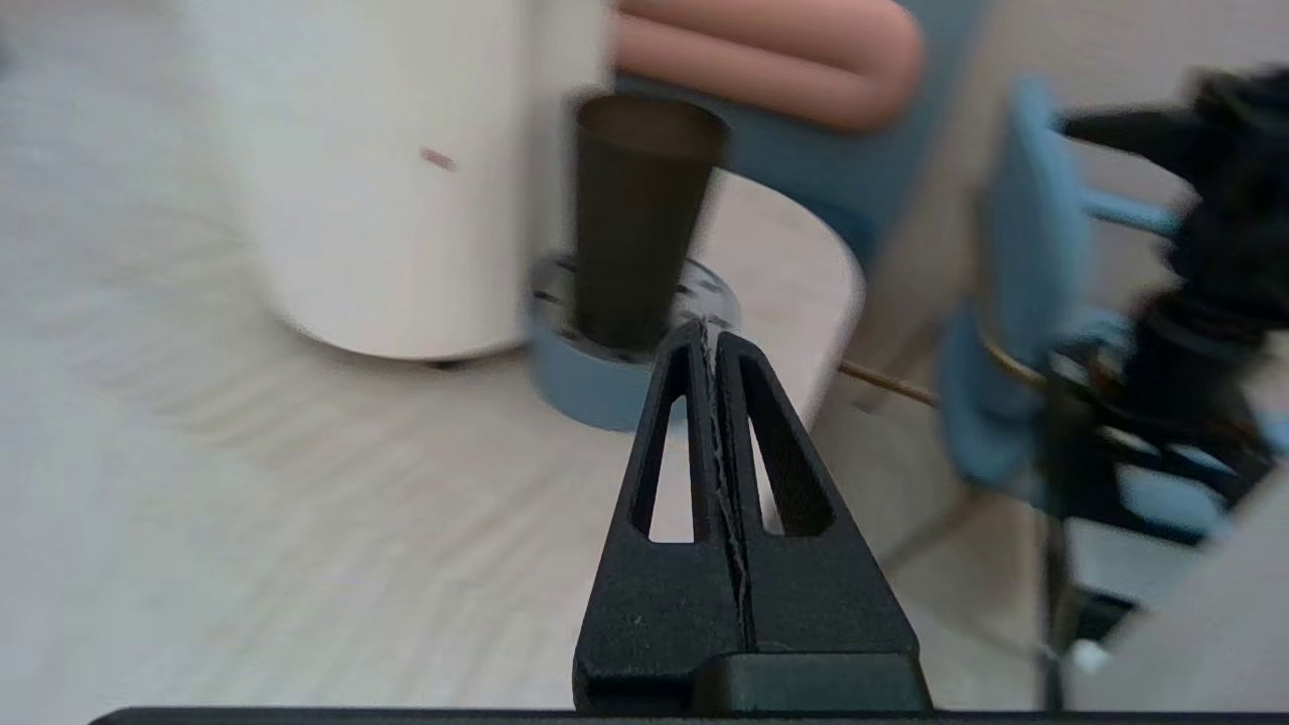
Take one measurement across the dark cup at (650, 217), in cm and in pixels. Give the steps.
True size ≈ 13.0 cm
Edge pixels: (648, 351), (653, 97)
Size in pixels = sqrt((653 - 648)^2 + (351 - 97)^2) = 254 px
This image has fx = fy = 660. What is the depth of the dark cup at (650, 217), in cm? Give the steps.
Depth = focal length * true size / size in pixels = 660 * 13.0 / 254 = 33.8 cm
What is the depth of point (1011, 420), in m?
0.87
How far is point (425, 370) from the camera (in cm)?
40.4
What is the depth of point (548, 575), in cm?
31.0
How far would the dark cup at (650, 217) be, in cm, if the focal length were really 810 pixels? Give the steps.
Depth = focal length * true size / size in pixels = 810 * 13.0 / 254 = 41.5 cm
